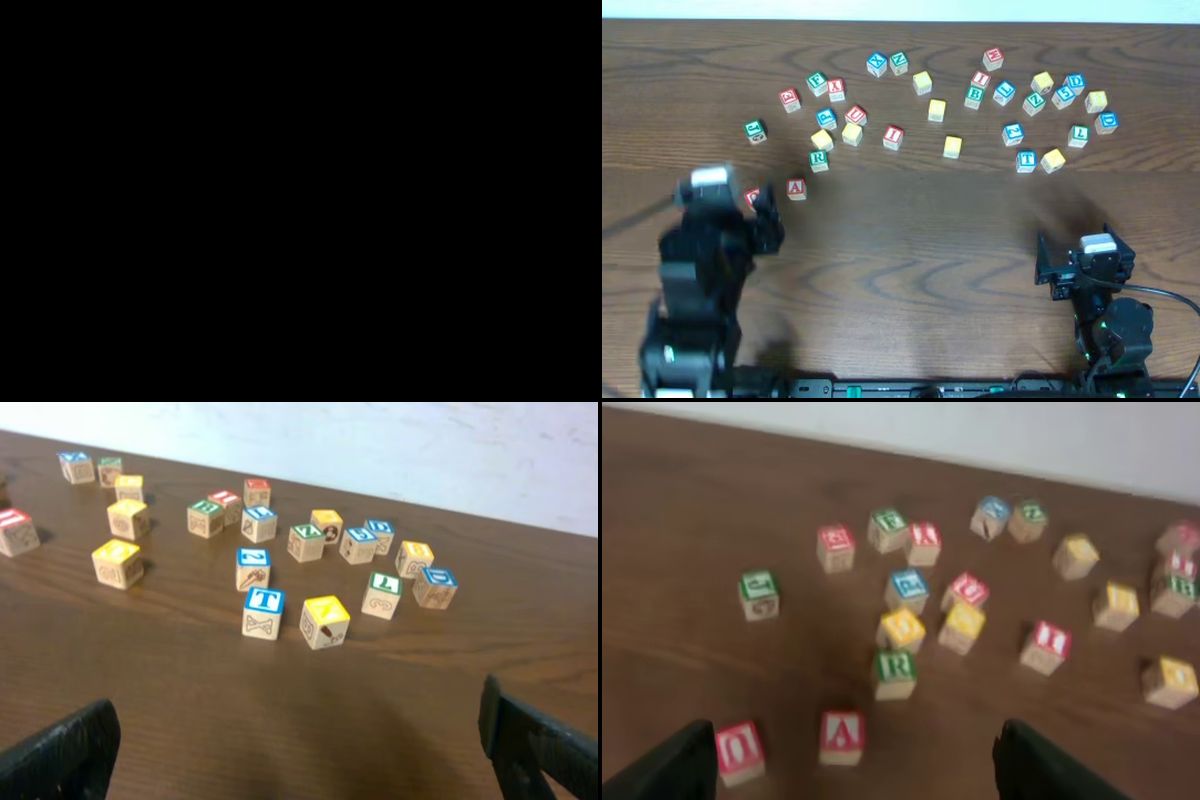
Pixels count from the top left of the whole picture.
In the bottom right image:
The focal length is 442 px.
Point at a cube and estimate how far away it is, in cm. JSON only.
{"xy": [840, 737], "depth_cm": 31.8}
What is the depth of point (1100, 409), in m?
0.525
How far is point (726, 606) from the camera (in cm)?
40.9
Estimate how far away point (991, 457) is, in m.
0.593
